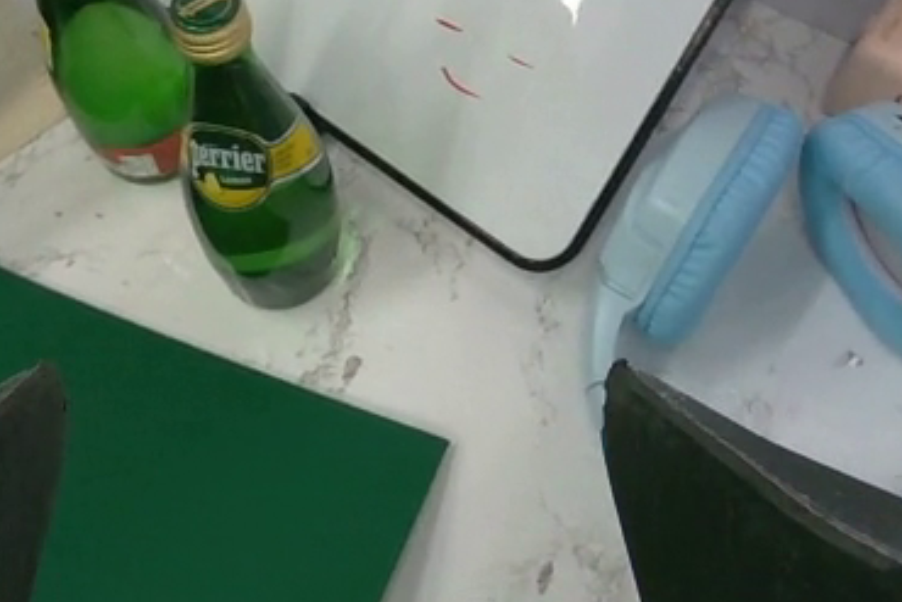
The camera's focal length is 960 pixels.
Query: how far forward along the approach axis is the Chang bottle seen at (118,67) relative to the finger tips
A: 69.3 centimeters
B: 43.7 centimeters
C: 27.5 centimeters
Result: C
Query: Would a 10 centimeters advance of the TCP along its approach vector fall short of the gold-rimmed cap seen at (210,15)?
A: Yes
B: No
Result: A
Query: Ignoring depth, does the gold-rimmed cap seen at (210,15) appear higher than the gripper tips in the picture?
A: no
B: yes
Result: B
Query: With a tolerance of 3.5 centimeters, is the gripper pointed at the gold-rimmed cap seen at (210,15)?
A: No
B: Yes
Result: A
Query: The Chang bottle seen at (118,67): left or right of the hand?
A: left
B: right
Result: A
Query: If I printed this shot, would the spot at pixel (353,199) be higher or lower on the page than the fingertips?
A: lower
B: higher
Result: B
